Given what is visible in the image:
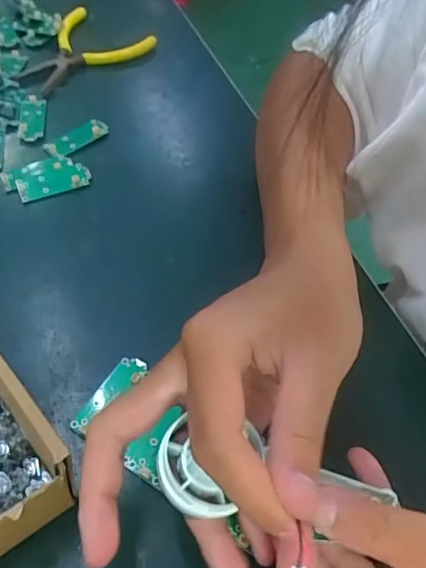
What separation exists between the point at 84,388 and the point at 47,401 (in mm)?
20

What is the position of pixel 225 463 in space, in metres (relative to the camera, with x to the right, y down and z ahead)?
(0.004, 0.057, 0.167)

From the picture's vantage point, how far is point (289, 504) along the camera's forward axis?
16.6 cm

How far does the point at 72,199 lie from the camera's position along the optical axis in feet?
1.219

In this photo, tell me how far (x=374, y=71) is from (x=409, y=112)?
0.050m

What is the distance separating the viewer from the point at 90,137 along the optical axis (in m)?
0.404

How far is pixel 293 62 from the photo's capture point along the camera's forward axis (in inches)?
14.58

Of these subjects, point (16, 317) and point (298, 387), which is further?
point (16, 317)

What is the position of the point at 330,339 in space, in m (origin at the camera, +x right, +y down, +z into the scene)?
(0.044, 0.021, 0.203)

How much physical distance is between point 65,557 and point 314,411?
139mm

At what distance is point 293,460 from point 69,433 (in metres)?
0.140

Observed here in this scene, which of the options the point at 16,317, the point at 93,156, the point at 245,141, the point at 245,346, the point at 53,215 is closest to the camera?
the point at 245,346

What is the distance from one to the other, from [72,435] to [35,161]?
212 millimetres

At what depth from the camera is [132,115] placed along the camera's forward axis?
0.437m

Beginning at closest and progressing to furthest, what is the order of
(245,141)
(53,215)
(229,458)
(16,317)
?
1. (229,458)
2. (16,317)
3. (53,215)
4. (245,141)

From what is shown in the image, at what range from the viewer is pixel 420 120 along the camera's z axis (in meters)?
0.281

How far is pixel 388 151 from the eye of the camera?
302mm

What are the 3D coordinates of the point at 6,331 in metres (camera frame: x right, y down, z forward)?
(-0.119, 0.027, 0.300)

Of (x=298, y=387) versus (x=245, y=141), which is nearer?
(x=298, y=387)

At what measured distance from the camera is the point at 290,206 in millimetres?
383

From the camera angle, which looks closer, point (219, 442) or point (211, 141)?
point (219, 442)

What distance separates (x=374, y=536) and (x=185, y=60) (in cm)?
44.0

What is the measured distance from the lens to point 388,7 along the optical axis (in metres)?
0.299
